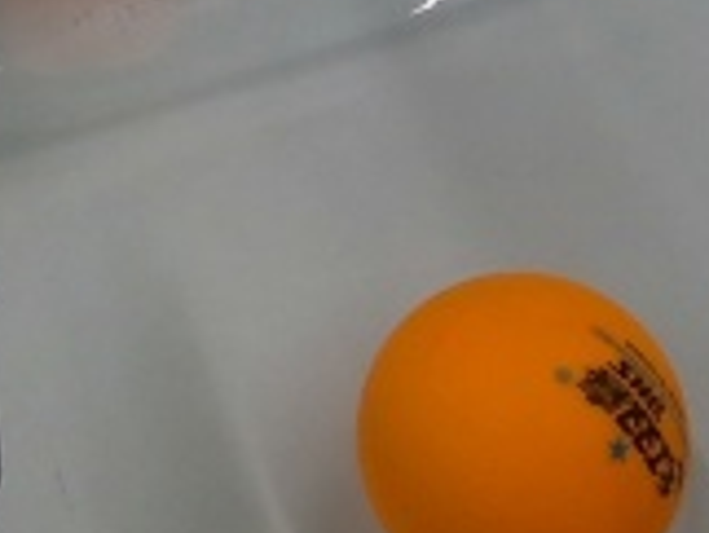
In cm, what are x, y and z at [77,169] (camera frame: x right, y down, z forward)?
(-4.5, -1.6, 15.6)

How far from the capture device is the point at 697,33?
0.174m

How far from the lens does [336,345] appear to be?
0.464 ft

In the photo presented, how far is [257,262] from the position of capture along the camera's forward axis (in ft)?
0.485

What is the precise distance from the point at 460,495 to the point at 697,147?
8.9cm

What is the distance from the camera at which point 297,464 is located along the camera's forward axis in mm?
133

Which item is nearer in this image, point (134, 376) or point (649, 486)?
point (649, 486)

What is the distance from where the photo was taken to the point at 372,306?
0.475 feet

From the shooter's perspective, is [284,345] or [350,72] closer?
[284,345]

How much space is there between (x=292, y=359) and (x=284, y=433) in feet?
0.038

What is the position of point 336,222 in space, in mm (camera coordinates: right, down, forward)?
(-3, -7, 152)

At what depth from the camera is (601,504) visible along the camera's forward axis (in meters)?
0.099

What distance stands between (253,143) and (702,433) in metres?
0.083

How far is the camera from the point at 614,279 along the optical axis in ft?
0.487

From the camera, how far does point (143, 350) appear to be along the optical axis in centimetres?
14.0

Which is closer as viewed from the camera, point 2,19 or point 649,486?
point 649,486

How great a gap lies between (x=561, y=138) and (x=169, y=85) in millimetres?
68

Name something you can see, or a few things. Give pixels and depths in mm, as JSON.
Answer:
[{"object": "orange ball", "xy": [521, 438], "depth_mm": 98}]
